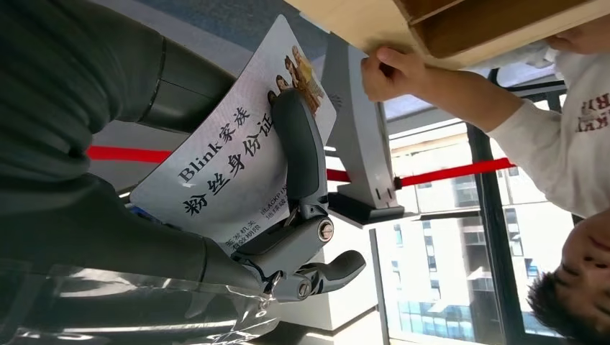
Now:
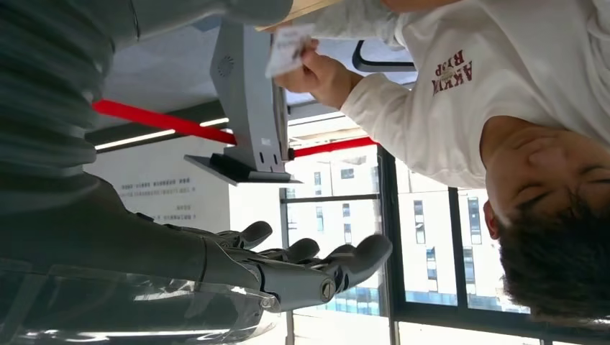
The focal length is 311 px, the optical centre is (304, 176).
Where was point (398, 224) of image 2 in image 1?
[507, 243]
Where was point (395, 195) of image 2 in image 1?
[500, 212]
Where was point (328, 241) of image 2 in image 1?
[423, 262]
